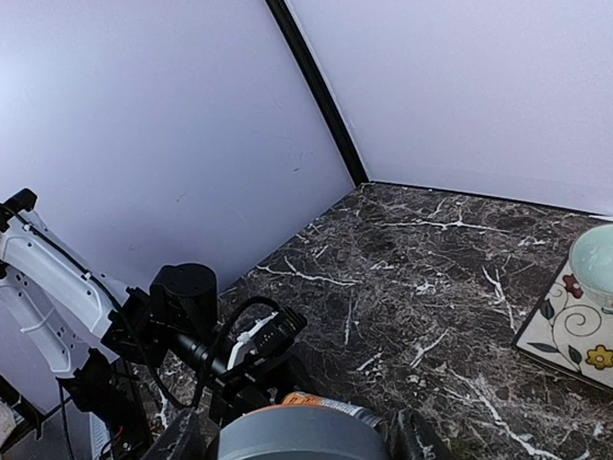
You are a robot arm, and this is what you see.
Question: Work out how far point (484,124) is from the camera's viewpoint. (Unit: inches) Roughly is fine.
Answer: 23in

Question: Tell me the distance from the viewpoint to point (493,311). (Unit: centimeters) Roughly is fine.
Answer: 43cm

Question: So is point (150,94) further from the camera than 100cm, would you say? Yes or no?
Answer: no

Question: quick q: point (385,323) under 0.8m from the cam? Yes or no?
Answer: yes

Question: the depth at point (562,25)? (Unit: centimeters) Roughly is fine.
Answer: 38cm

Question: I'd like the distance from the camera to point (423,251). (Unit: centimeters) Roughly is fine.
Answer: 61cm

